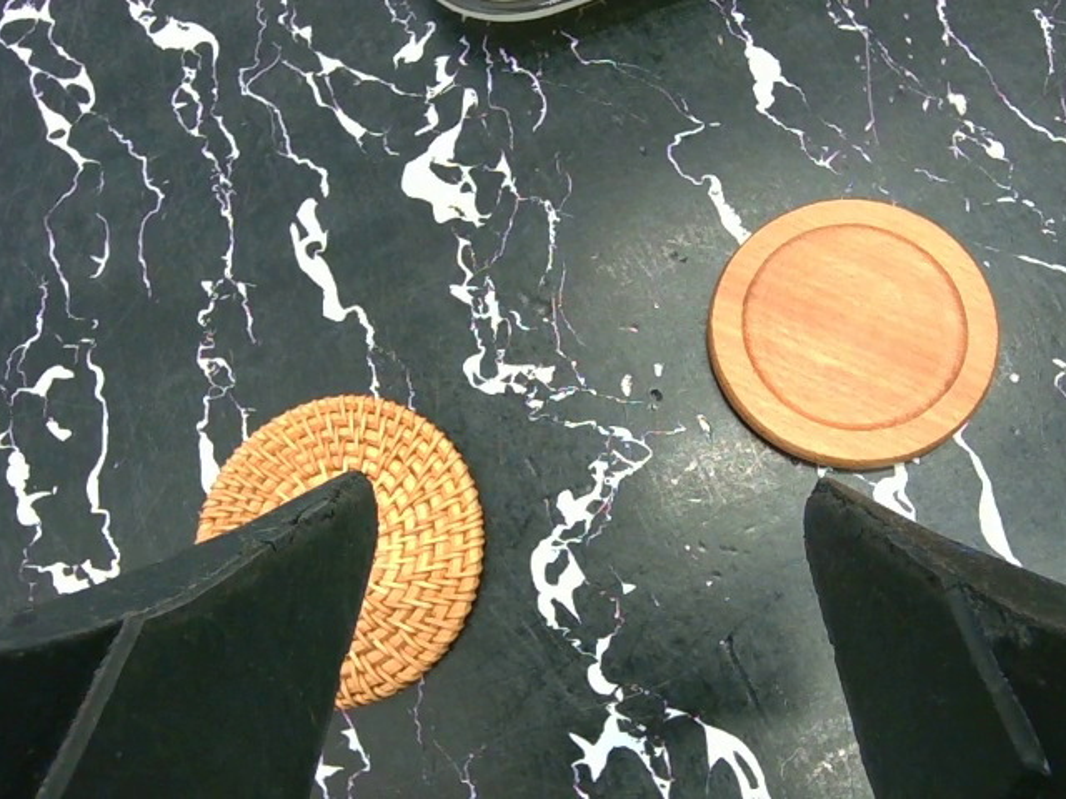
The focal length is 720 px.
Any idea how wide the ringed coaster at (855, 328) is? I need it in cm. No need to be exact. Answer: 9 centimetres
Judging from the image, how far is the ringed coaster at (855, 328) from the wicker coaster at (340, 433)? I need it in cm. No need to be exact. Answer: 17 centimetres
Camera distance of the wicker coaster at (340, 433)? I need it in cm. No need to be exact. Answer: 24 centimetres
